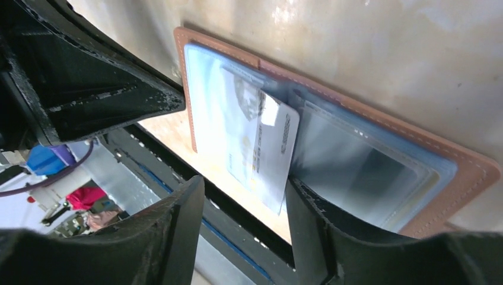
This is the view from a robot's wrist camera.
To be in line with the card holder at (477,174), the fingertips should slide 8.5 centimeters to the right.
